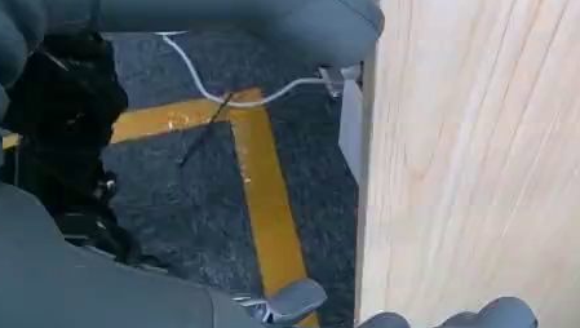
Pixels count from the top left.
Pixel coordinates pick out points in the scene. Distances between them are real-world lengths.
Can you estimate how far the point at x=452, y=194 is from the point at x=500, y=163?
35 mm

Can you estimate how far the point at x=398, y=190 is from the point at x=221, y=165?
639 mm

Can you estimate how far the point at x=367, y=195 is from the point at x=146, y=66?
816 mm

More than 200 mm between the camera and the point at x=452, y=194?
yep

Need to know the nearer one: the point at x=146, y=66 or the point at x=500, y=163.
the point at x=500, y=163

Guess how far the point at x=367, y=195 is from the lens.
312 mm

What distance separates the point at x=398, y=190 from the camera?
315 mm

